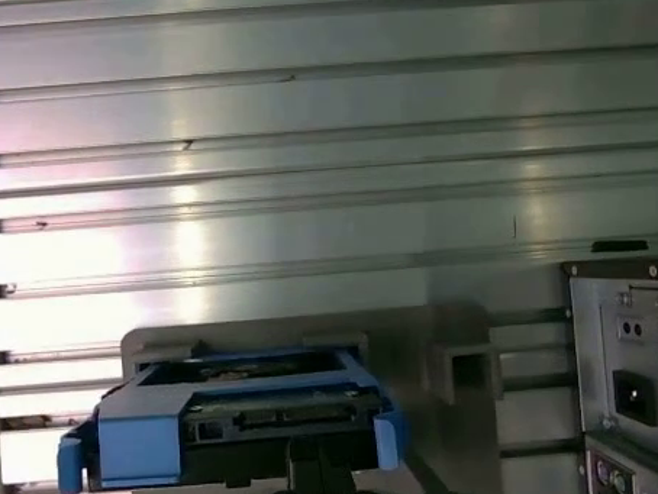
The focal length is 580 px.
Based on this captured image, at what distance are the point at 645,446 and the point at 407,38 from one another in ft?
0.873

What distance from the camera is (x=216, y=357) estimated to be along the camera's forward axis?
0.322 metres

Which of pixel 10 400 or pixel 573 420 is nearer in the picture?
pixel 10 400

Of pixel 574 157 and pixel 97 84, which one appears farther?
pixel 574 157

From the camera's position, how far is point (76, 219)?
13.42 inches

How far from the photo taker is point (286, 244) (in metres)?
0.350

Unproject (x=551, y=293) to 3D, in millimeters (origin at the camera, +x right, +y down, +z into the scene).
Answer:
(135, 28, 363)

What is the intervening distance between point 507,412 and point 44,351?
284 millimetres

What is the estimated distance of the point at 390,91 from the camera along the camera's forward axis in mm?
358

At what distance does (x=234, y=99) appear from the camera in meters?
0.350

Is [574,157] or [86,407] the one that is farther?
[574,157]

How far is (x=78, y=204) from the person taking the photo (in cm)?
34.0

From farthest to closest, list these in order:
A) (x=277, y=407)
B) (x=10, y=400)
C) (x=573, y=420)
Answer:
(x=573, y=420), (x=10, y=400), (x=277, y=407)

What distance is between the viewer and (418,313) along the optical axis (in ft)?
1.150

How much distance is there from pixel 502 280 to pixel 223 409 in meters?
0.218

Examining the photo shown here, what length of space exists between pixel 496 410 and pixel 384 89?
20.7 centimetres

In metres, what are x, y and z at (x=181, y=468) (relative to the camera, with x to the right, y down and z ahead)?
(-0.048, 0.073, 0.185)

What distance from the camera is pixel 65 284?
33.8 cm

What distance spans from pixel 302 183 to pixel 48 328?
0.582 feet

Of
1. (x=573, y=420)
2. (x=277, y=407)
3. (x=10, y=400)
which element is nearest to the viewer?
(x=277, y=407)

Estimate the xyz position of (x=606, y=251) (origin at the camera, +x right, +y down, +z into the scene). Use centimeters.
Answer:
(17.0, 0.3, 36.7)

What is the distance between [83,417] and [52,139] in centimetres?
17.2

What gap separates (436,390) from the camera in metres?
0.332
